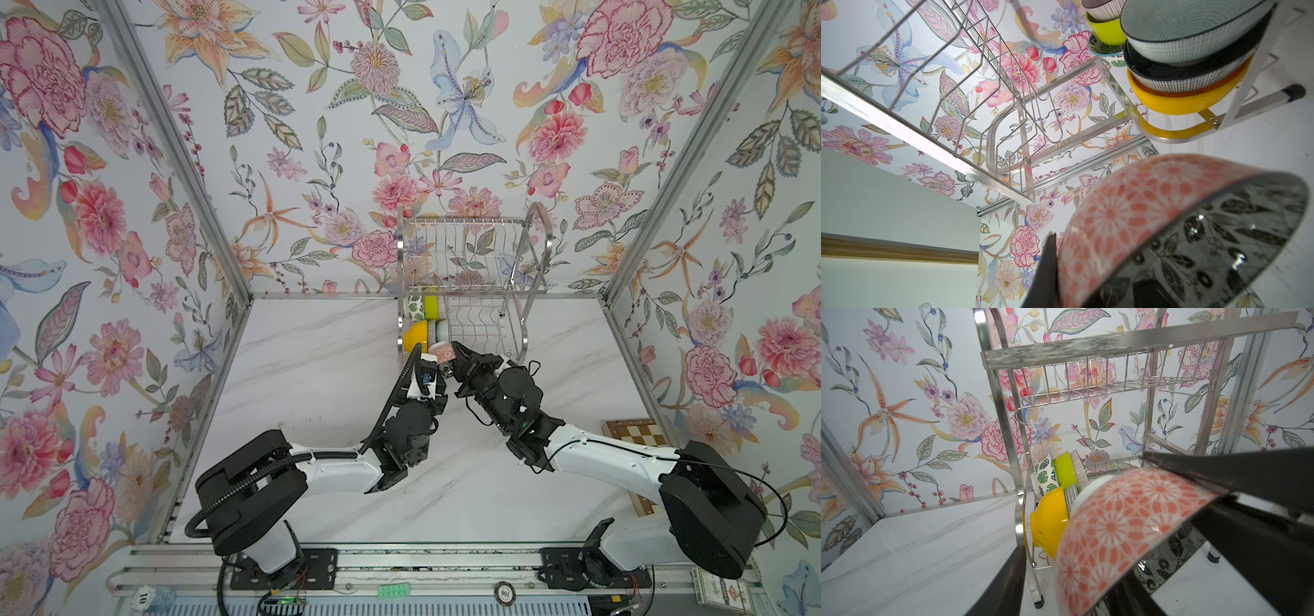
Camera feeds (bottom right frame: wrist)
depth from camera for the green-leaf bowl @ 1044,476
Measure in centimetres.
The green-leaf bowl @ 1044,476 sits about 35 centimetres away.

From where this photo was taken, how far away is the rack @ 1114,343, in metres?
Roughly 0.15 metres from the viewpoint.

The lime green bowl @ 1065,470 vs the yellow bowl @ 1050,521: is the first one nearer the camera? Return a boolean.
false

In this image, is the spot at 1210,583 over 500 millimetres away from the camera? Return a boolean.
false

